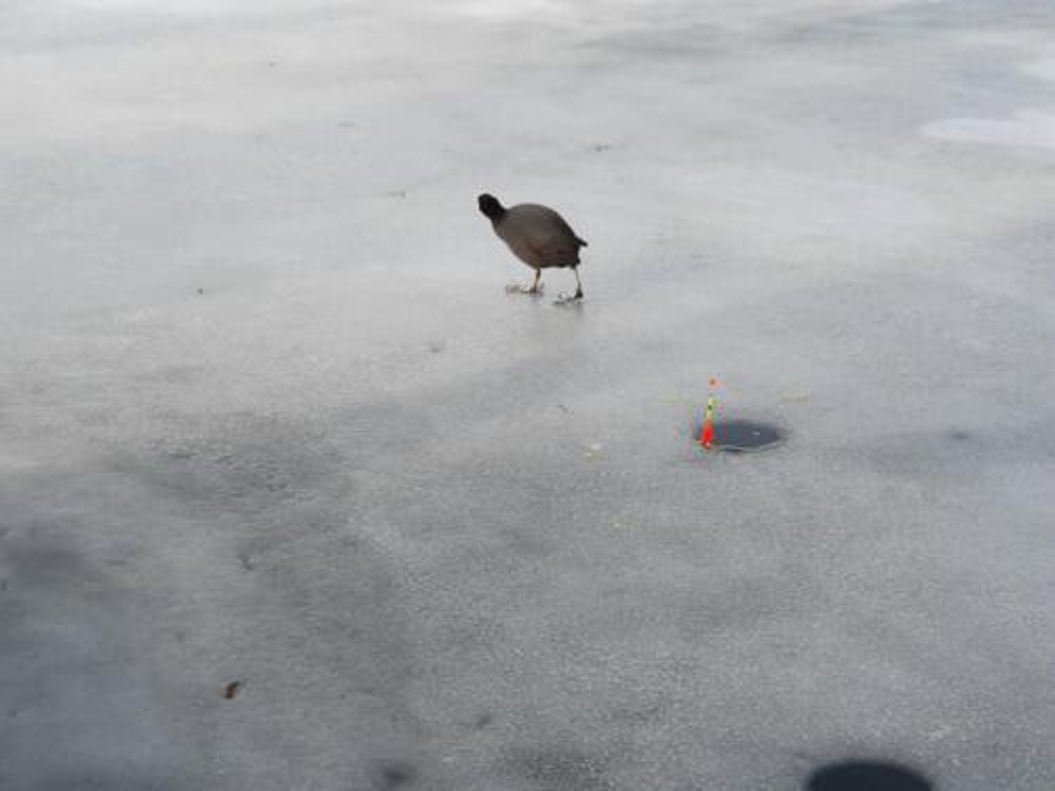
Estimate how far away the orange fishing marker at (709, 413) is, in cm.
475.2
